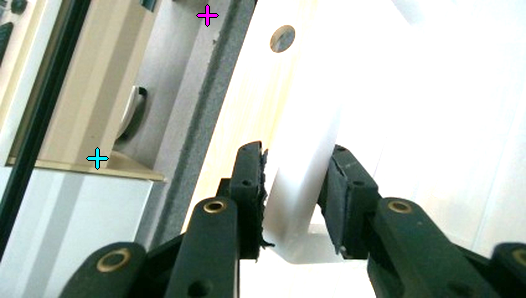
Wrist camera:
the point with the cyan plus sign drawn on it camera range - 4.1 feet
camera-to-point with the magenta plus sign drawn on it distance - 5.2 feet
